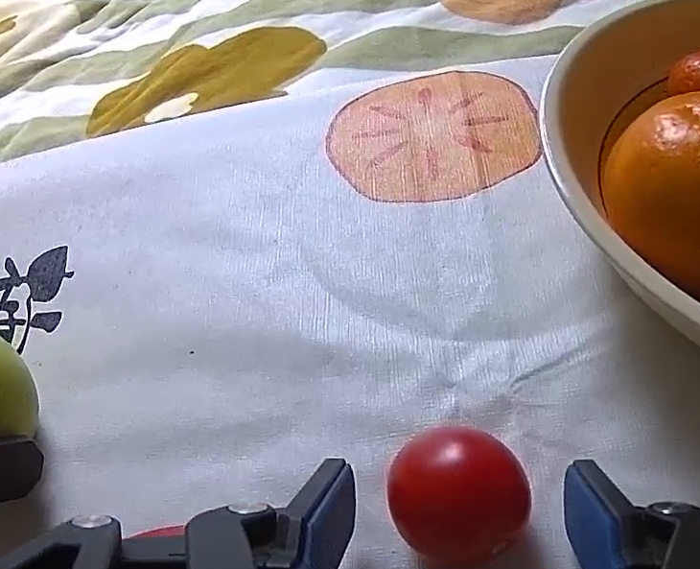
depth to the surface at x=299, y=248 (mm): 235
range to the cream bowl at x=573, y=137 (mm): 210
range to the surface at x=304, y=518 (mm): 106
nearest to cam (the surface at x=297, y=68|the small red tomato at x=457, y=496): small red tomato at x=457, y=496
